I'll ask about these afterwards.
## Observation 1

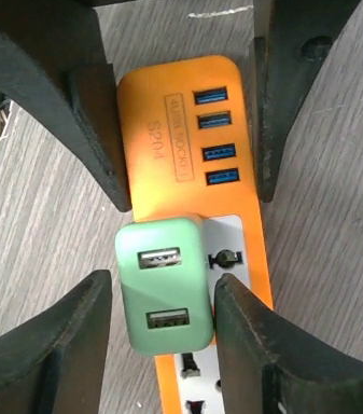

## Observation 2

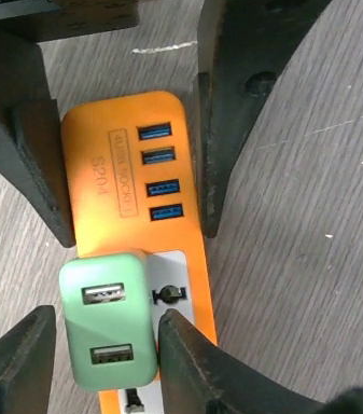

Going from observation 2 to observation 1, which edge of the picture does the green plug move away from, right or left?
left

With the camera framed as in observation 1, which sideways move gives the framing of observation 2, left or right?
right

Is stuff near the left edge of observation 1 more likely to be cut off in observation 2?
yes

